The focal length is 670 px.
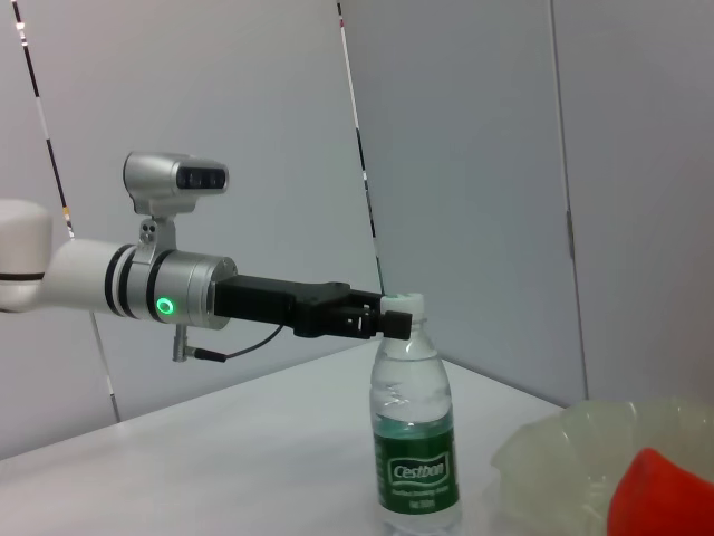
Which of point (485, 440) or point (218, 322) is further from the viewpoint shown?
point (485, 440)

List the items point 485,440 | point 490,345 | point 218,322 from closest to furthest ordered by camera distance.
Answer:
point 218,322 → point 485,440 → point 490,345

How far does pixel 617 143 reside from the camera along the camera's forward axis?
578 mm

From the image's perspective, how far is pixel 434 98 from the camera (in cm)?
79.7

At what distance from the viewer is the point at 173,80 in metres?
0.861

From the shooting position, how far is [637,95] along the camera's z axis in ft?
1.801

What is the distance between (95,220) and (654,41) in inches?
25.25

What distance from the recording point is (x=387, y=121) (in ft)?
2.968

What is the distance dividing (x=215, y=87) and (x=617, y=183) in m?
0.535

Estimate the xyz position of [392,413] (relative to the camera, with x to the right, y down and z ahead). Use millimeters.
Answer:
(19, 100, 470)

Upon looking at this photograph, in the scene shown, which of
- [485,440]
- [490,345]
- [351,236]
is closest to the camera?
[485,440]

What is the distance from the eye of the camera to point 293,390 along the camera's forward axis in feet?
2.891

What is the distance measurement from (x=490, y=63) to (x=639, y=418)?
0.373m

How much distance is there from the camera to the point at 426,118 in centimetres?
82.1

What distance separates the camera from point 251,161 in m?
0.917

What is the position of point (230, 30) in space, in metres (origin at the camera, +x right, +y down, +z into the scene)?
(-0.175, -0.311, 0.887)

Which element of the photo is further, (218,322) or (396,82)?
(396,82)

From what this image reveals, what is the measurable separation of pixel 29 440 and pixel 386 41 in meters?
0.660

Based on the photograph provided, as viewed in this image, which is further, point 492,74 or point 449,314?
point 449,314

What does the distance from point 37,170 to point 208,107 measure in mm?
220

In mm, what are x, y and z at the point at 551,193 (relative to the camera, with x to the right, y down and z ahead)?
(182, -74, 661)

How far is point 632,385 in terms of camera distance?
626 millimetres

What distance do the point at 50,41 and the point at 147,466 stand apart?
0.498 metres
